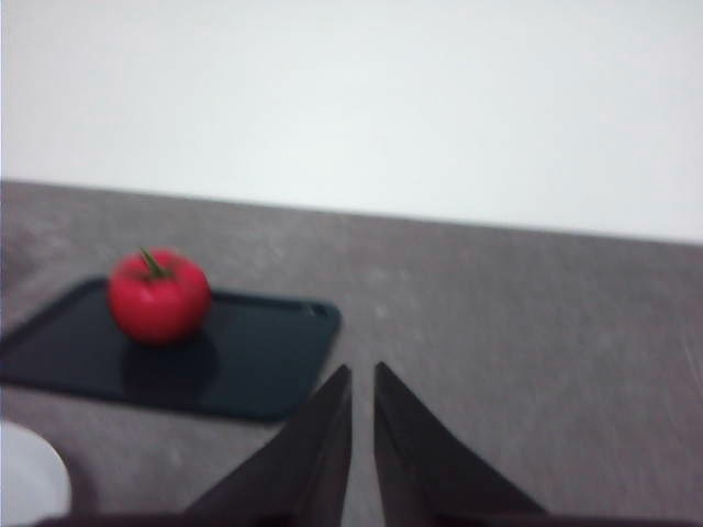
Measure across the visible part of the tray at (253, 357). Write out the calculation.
Physical size ≈ 26.9 cm
Edge pixels: (10, 331), (323, 365)
Size in the image = sqrt((323 - 10)^2 + (365 - 331)^2) = 315 px
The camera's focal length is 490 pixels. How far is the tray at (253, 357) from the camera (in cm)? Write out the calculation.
Depth = focal length * physical size / size in the image = 490 * 26.9 / 315 = 41.8 cm
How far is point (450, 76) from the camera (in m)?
0.65
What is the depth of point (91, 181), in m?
0.79
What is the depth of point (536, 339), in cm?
46.4
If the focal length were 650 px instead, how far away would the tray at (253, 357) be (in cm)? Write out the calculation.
Depth = focal length * physical size / size in the image = 650 * 26.9 / 315 = 55.5 cm
